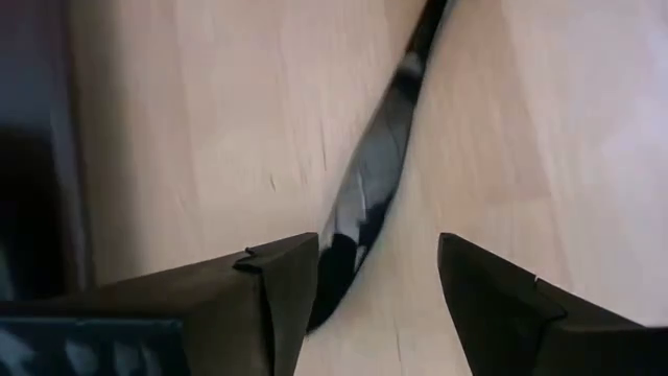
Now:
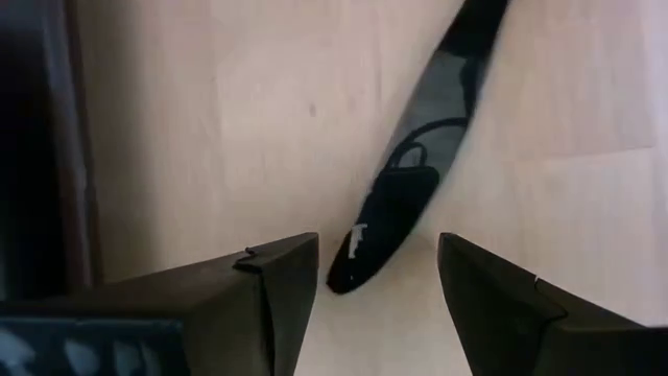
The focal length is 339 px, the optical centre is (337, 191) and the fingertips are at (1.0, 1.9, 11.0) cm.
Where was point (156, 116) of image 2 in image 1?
[145, 196]
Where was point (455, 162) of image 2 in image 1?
[389, 215]
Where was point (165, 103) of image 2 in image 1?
[152, 185]
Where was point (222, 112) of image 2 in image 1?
[199, 188]
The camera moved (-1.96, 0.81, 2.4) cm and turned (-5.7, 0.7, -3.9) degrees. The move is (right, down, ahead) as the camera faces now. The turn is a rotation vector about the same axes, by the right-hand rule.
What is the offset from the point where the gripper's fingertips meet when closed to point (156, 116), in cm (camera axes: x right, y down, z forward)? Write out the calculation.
Same point in image 1: (145, 196)
Lens distortion: small
With the camera's turn undone = (145, 196) rotated by (5.7, -0.7, 3.9) degrees = (140, 149)
Shift in y = 149 - 116 = 33 px
Pixels from centre = 149 - 191 = -42 px
Depth = (focal length · move down - pixels from centre · move ahead) / shift = (339 · 0.81 - (-42) · 2.4) / 33 = (274.59 - (-100.8)) / 33 = 375.39 / 33 = 11.4 cm
Right of the camera = (x - centre x) · depth / focal length = (156 - 337) · 11.4 / 339 = -6.1 cm
Down from the camera = (y - centre y) · depth / focal length = (116 - 191) · 11.4 / 339 = -2.5 cm
Offset = (right, down, depth) - fingertips = (-6.1, -2.5, 11.4) - (1.0, 1.9, 11.0) = (-7.1, -4.4, 0.4) cm
Between the fingers? no
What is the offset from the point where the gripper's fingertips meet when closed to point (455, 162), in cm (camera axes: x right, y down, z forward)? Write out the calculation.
Same point in image 1: (389, 215)
Lens distortion: small
With the camera's turn undone = (389, 215) rotated by (5.7, -0.7, 3.9) degrees = (384, 185)
Shift in x = 384 - 455 = -71 px
Pixels from centre = 384 - 337 = 47 px
Depth = (focal length · move right - pixels from centre · move ahead) / shift = (339 · (-1.96) - 47 · 2.4) / (-71) = (-664.44 - 112.8) / (-71) = -777.24 / (-71) = 10.9 cm
Right of the camera = (x - centre x) · depth / focal length = (455 - 337) · 10.9 / 339 = 3.8 cm
Down from the camera = (y - centre y) · depth / focal length = (162 - 191) · 10.9 / 339 = -0.9 cm
Offset = (right, down, depth) - fingertips = (3.8, -0.9, 10.9) - (1.0, 1.9, 11.0) = (2.8, -2.8, -0.1) cm
Between the fingers? no
